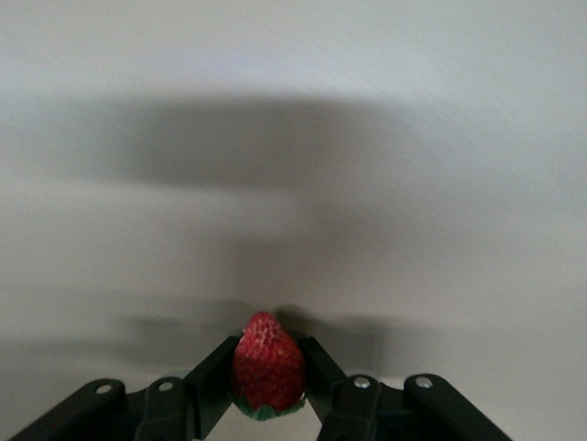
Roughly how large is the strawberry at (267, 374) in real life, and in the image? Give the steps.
Physical size ≈ 3.7 cm
Edges: (267, 312), (267, 418)
Size in pixels = 418 - 312 = 106 px
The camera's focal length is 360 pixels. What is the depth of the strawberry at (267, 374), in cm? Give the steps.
Distance from the camera = focal length * physical size / size in pixels = 360 * 3.7 / 106 = 12.6 cm
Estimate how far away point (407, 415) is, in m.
0.10
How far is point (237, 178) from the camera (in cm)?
13.5
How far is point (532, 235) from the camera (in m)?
0.13
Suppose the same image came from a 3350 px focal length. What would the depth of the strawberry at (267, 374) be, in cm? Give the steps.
Distance from the camera = focal length * physical size / size in pixels = 3350 * 3.7 / 106 = 116.9 cm
